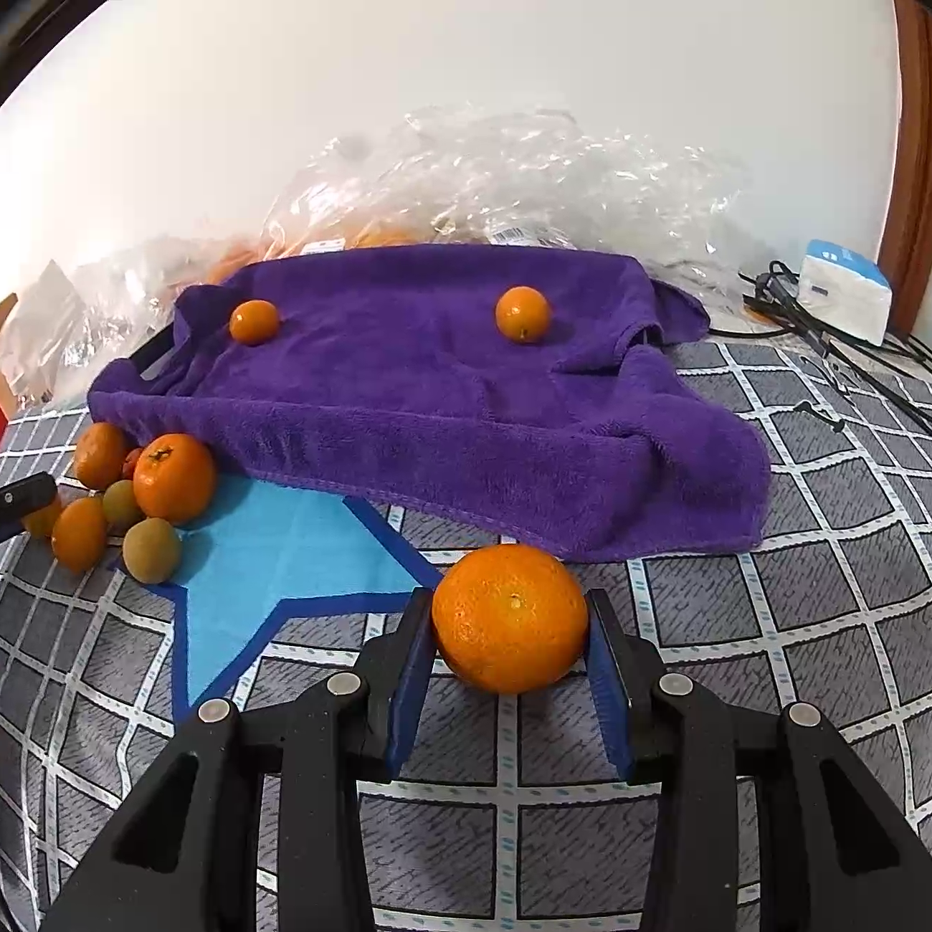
How wide is the round orange fruit located at (510,616), for grasping purposes, in inches? Number only.
Answer: 1.4
Can you tell me whether the round orange fruit located at (510,616) or the purple terry towel located at (387,389) is closer to the camera?
Answer: round orange fruit
